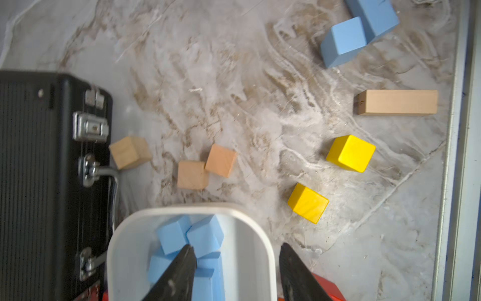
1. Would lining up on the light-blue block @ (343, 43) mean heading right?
Yep.
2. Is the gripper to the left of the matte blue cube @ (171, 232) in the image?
Nope.
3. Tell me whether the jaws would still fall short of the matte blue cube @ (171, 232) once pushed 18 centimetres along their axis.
Nope.
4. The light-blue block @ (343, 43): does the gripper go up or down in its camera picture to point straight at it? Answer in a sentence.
Go up to aim at the light-blue block @ (343, 43).
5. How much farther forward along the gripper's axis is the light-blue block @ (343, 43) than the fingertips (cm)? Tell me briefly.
14.6 centimetres or so.
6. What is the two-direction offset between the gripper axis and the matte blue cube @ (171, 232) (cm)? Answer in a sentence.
The alignment correction needed for the matte blue cube @ (171, 232) in the gripper's own frame is 7.6 centimetres to the left and 7.3 centimetres down.
